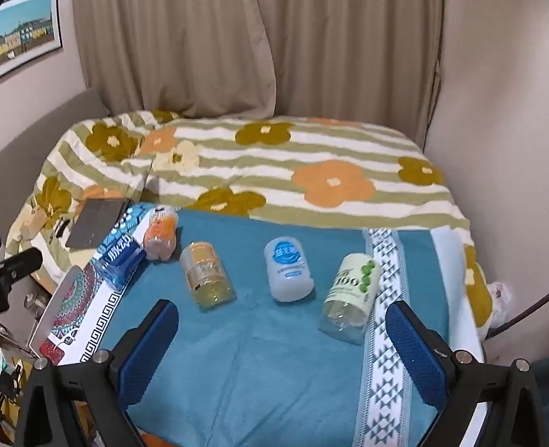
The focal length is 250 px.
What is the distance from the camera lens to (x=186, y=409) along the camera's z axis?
0.235 meters

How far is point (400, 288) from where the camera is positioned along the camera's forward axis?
0.351 m

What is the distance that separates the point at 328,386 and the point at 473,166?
1.061 m

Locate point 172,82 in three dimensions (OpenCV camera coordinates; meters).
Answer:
(-0.641, -0.881, 1.279)

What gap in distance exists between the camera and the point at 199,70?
1197 mm

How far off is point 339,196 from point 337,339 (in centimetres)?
57.2

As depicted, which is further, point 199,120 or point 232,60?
point 199,120

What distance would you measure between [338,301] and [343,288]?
20mm

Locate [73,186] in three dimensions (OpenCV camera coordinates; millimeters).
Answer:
(-918, -181, 850)

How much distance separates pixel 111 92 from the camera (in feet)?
4.059

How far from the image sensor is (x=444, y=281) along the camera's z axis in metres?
0.346

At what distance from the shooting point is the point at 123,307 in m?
0.342

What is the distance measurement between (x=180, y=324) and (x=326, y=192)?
25.20 inches

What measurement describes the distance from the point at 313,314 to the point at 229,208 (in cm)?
52.4

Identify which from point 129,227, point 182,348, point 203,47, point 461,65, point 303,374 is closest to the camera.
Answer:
point 303,374

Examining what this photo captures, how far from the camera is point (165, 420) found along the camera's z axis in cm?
22.0

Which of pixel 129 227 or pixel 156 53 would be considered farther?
pixel 156 53

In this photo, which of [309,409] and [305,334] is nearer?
[309,409]

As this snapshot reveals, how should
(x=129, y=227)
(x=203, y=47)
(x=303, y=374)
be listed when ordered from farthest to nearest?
(x=203, y=47)
(x=129, y=227)
(x=303, y=374)

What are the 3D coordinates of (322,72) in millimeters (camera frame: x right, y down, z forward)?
(259, -844, 1188)

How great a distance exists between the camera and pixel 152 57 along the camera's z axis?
3.681ft

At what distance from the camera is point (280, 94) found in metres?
1.310

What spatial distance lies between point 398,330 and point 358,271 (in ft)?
0.749
